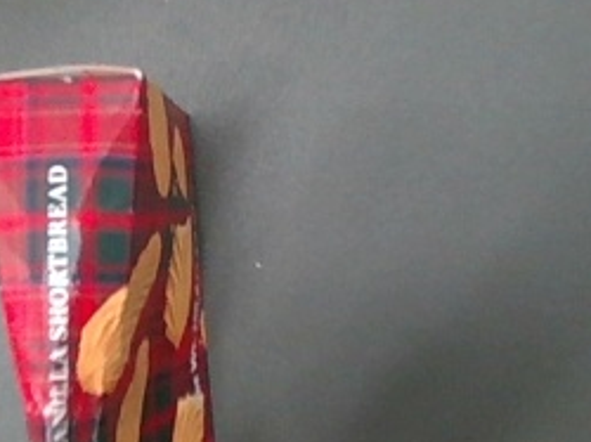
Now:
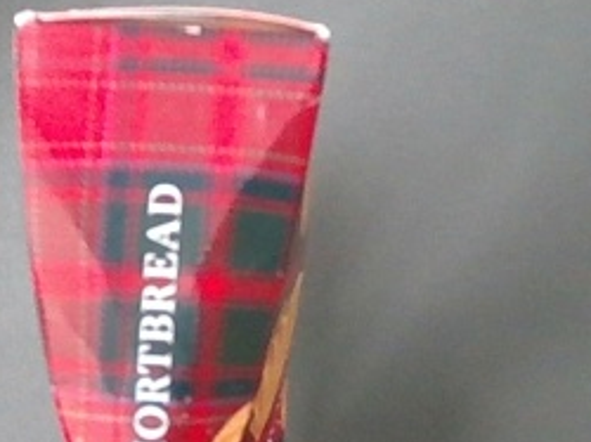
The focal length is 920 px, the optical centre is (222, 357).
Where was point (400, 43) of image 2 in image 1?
[446, 41]
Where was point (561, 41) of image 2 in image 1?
out of view
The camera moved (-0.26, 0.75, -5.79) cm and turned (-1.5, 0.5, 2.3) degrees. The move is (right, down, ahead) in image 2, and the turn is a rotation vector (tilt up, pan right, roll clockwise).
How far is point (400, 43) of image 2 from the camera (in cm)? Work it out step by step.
Match in image 1: (446, 41)
Lens distortion: small
Without the rotation = (446, 41) rotated by (1.5, -0.5, -2.3) degrees = (426, 6)
Shift in y = 6 - 43 = -37 px
Pixels from centre = 6 - 357 = -351 px
Depth = (focal length * move down - pixels from centre * move ahead) / shift = (920 * 0.75 - (-351) * (-5.79)) / (-37) = (690 - 2032.29) / (-37) = -1342.29 / (-37) = 36.3 cm
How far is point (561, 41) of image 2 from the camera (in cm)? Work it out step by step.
Match in image 1: out of view, so can't triangulate
Estimated depth ~ 36.3 cm
